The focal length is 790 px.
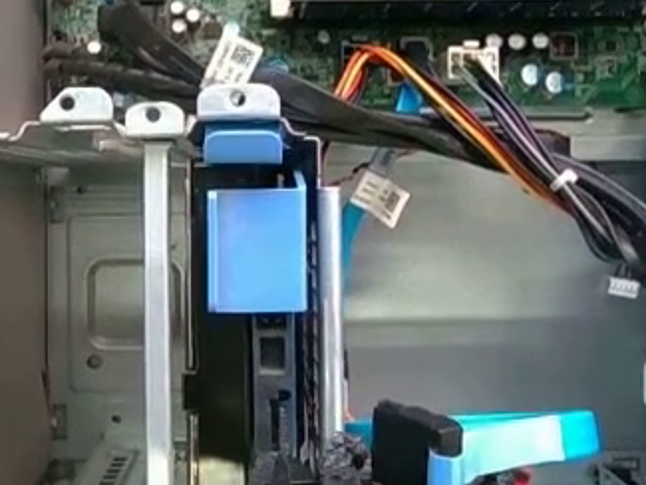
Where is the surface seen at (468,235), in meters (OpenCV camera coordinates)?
(0.059, -0.003, 0.330)

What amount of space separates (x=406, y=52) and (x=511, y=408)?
0.15 meters

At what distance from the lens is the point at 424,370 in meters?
0.33

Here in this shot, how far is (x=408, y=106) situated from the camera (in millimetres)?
270

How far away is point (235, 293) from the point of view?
16.6 centimetres

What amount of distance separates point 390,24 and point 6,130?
14.7 cm

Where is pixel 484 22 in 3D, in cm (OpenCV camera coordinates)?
(6.1, -8.4, 30.2)

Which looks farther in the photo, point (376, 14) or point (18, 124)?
point (376, 14)

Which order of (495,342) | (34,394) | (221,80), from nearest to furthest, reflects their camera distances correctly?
1. (221,80)
2. (34,394)
3. (495,342)

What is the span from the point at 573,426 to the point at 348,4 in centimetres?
17.4

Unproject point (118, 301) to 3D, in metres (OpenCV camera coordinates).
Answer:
(-0.083, 0.024, 0.316)

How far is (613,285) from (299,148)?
204mm

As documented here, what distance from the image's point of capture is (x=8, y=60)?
24.2 cm

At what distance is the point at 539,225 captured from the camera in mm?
332

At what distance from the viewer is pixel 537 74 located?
11.96 inches

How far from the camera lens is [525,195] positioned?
0.33 m

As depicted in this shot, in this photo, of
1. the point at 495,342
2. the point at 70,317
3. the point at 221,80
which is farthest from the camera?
the point at 495,342

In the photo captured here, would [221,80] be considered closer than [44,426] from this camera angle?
Yes

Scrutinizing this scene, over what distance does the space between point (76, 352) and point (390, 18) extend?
18.1 cm

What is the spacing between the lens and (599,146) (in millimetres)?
324

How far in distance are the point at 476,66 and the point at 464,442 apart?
15.3 centimetres

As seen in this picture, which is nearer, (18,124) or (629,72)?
(18,124)

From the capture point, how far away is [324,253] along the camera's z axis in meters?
0.18
